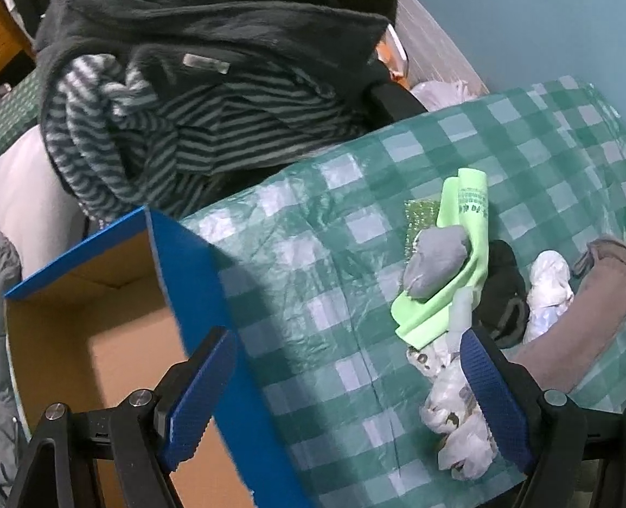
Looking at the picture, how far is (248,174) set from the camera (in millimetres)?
556

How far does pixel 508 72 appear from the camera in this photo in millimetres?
531

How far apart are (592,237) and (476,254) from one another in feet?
0.575

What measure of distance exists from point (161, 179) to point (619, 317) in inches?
23.00

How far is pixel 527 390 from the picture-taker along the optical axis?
72 millimetres

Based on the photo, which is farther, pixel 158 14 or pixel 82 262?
pixel 158 14

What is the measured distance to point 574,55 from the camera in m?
0.332

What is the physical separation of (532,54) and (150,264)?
0.685 meters

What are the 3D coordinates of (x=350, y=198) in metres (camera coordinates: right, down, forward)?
(0.036, -0.053, 0.314)

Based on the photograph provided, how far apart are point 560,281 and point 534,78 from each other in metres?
0.477

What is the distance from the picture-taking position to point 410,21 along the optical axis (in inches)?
32.40

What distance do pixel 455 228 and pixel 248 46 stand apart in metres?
0.324

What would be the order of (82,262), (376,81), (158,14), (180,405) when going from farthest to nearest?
1. (376,81)
2. (158,14)
3. (82,262)
4. (180,405)

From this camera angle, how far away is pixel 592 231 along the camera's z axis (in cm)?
26.5

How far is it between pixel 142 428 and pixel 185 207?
0.525 m

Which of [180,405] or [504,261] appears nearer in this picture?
[180,405]

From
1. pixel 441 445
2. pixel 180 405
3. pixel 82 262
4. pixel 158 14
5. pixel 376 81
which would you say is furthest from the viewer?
pixel 376 81

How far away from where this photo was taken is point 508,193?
0.292m

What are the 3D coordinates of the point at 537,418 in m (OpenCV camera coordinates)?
(0.055, 0.043, 0.062)

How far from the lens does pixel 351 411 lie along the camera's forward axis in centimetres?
26.9

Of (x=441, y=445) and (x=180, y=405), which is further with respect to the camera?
(x=441, y=445)

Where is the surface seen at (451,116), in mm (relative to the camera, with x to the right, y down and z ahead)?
(150, -150, 319)

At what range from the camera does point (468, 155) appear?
0.307 meters
